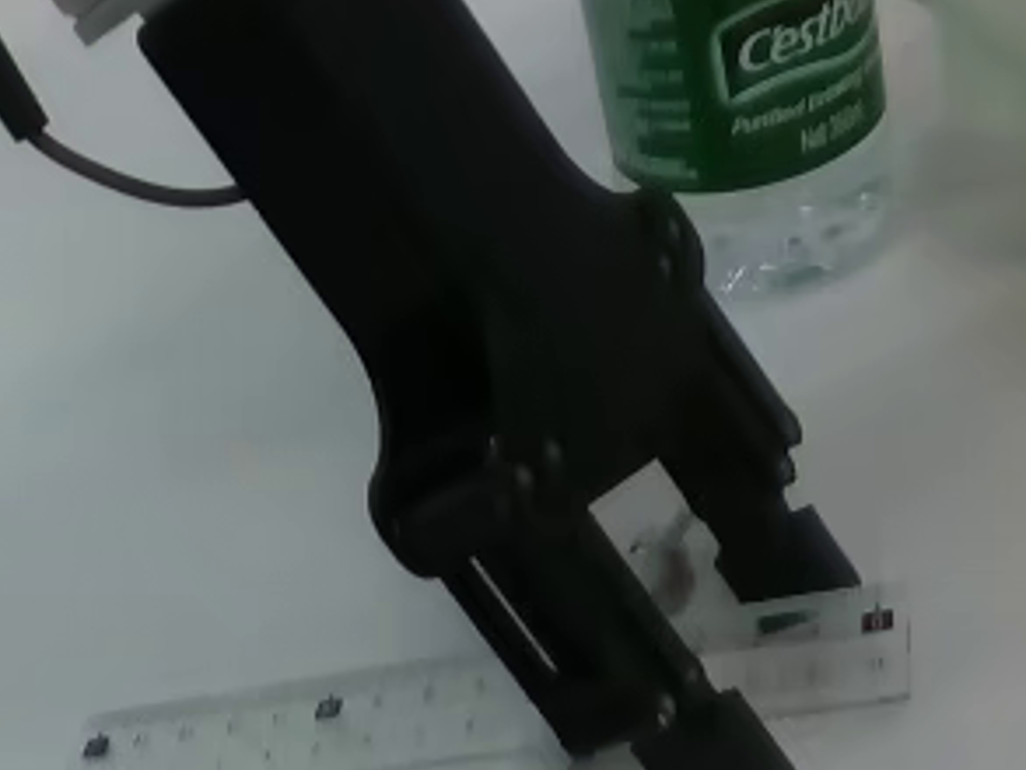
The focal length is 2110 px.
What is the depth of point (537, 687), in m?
0.334
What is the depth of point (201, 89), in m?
0.306
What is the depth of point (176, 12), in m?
0.298
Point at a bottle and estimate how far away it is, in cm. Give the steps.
Pixel: (723, 8)
Edge pixels: (591, 37), (876, 3)
Apparent size = √((876 - 591)² + (37 - 3)²) = 287 px
Real size ≈ 5.8 cm
Distance = focal length · real size / apparent size = 2110 · 5.8 / 287 = 42.6 cm
